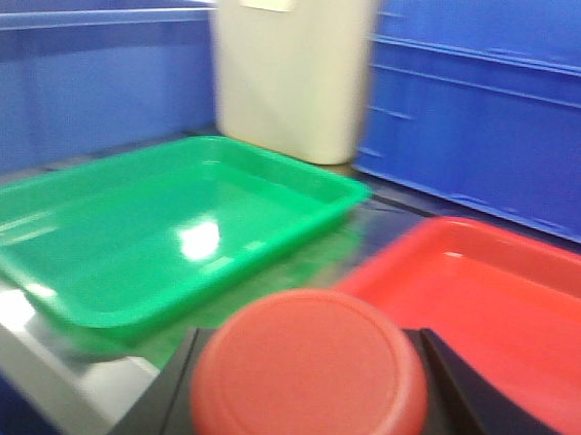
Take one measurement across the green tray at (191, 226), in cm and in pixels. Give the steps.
Real size ≈ 33.0 cm
Edge pixels: (6, 275), (358, 183)
Apparent size = sqrt((358 - 6)^2 + (275 - 183)^2) = 364 px
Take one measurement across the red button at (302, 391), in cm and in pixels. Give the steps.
Real size ≈ 3.7 cm
Edge pixels: (192, 391), (425, 391)
Apparent size = 425 - 192 = 233 px
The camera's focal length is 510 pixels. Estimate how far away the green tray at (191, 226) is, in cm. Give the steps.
Distance = focal length * real size / apparent size = 510 * 33.0 / 364 = 46.2 cm
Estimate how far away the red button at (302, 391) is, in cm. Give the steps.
Distance = focal length * real size / apparent size = 510 * 3.7 / 233 = 8.1 cm
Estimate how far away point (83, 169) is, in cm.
53.4
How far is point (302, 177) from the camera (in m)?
0.57
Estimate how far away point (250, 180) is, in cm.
60.4
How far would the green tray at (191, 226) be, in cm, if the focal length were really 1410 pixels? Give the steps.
Distance = focal length * real size / apparent size = 1410 * 33.0 / 364 = 127.8 cm
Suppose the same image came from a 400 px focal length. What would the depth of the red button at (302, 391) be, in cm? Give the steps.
Distance = focal length * real size / apparent size = 400 * 3.7 / 233 = 6.4 cm
